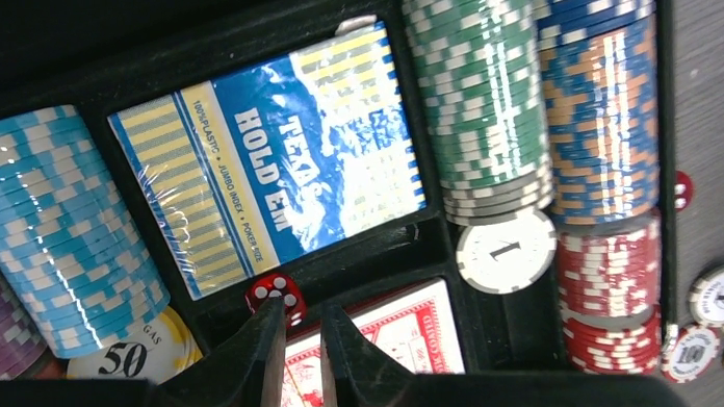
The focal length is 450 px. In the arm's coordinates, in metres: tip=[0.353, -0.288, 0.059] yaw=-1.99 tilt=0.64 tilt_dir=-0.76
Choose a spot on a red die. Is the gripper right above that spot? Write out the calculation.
Red die: pixel (276, 285)
Spot straight below the gripper: (289, 291)
Gap right in the picture ~ -0.005 m
Gap up in the picture ~ 0.001 m
Picture right, in the arm's axes = (cos(yaw), sin(yaw)) = (cos(-1.99), sin(-1.99)) = (-0.407, -0.913)
Picture up, in the arm's axes = (-sin(yaw), cos(yaw)) = (0.913, -0.407)
Move = gap right * picture right + gap up * picture up = -0.005 * (-0.407, -0.913) + 0.001 * (0.913, -0.407) = (0.003, 0.004) m
Goal = tip + move = (0.353, -0.288) + (0.003, 0.004) = (0.356, -0.284) m
Length of the move = sqrt(0.003**2 + 0.004**2) = 0.005 m
Lined up (within 0.02 m)? 0.005 < 0.02, so yes
